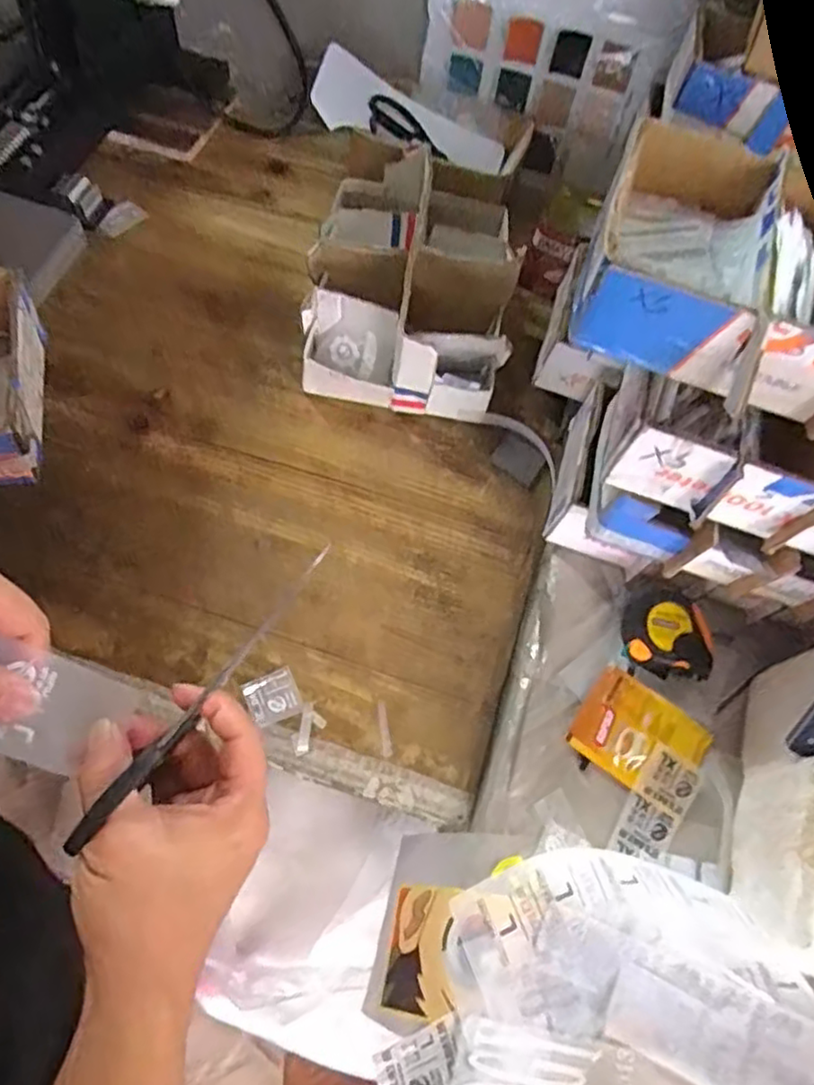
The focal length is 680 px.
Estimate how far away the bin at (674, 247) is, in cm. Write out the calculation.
Edges: (713, 134), (651, 371)
Actual size ≈ 16.7 cm
Size in the image = √((713 - 651)² + (371 - 134)²) = 245 px
Depth = focal length · actual size / size in the image = 680 · 16.7 / 245 = 46.4 cm
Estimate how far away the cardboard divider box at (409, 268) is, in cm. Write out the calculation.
Edges: (416, 149), (416, 416)
Actual size ≈ 30.2 cm
Size in the image = 416 - 149 = 267 px
Depth = focal length · actual size / size in the image = 680 · 30.2 / 267 = 76.9 cm
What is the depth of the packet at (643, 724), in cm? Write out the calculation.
Edges: (589, 689), (701, 765)
Actual size ≈ 11.8 cm
Size in the image = √((701 - 589)² + (765 - 689)²) = 135 px
Depth = focal length · actual size / size in the image = 680 · 11.8 / 135 = 59.4 cm
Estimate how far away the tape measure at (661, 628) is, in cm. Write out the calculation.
Edges: (665, 588), (665, 679)
Actual size ≈ 8.4 cm
Size in the image = 679 - 588 = 91 px
Depth = focal length · actual size / size in the image = 680 · 8.4 / 91 = 62.8 cm
